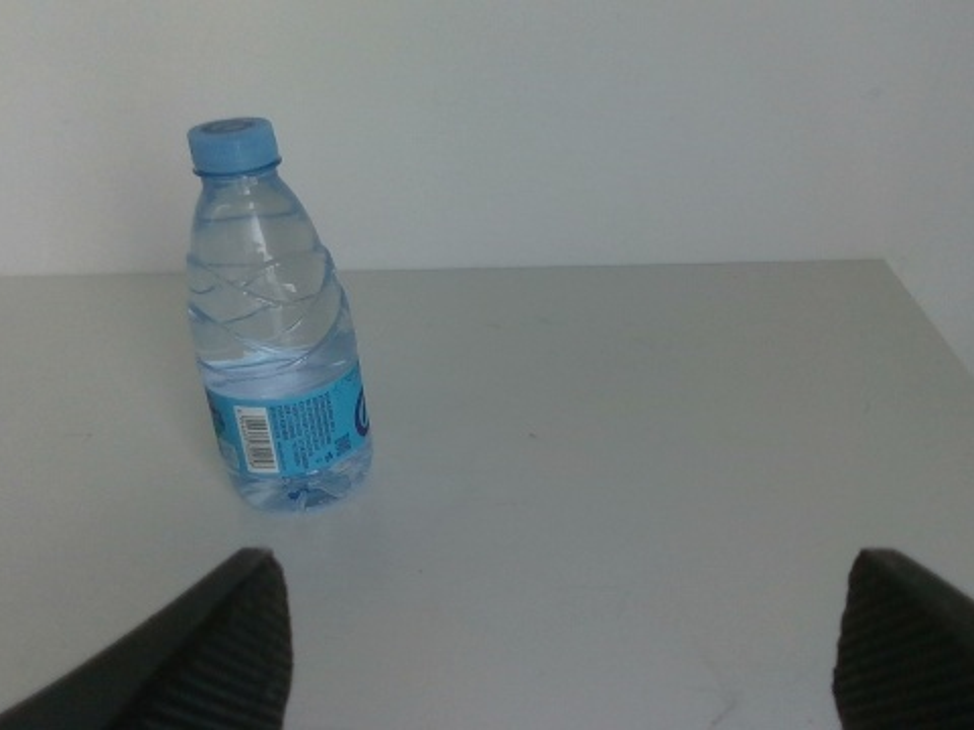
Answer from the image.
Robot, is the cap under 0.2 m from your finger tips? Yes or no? No.
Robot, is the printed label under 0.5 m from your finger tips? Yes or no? Yes.
